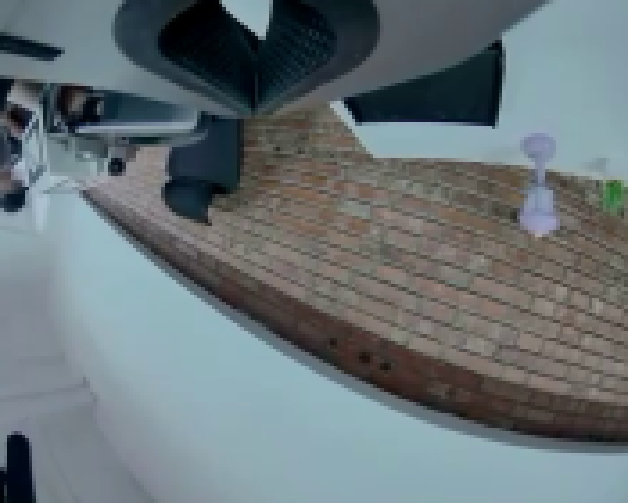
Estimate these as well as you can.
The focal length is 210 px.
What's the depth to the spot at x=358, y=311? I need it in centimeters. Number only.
72.8
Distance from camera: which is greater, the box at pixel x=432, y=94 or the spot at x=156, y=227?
spot at x=156, y=227
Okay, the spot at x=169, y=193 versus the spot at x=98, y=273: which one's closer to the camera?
spot at x=169, y=193
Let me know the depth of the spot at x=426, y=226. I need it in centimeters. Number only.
68.6
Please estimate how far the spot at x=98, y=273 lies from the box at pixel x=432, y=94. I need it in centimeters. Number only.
181.6
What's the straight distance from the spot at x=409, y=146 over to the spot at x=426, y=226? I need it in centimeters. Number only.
27.1
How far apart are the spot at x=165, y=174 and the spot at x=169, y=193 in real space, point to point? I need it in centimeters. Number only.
47.9
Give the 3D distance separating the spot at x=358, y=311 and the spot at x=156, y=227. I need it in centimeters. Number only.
115.0
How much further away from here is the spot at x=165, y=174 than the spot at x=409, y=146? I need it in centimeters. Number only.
53.2
